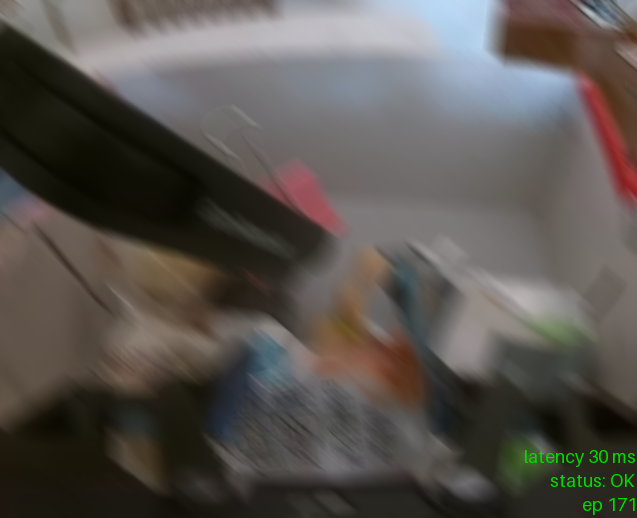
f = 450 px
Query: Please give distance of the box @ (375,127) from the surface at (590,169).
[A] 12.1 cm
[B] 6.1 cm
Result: A
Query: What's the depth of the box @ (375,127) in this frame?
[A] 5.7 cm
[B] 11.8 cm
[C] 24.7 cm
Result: C
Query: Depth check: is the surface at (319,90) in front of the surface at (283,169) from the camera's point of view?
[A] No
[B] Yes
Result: B
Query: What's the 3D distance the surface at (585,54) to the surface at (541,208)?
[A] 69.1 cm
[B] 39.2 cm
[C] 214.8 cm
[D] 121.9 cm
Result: C
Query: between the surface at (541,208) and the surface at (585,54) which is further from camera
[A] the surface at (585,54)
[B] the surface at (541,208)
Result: A
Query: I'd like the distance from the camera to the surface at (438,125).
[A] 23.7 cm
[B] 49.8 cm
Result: A
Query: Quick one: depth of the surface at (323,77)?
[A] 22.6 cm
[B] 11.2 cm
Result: A
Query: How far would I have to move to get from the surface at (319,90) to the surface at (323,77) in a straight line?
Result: 0.9 cm
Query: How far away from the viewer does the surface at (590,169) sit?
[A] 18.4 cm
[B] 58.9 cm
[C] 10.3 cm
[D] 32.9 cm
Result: A
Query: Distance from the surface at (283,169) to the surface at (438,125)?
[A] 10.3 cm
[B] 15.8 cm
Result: A
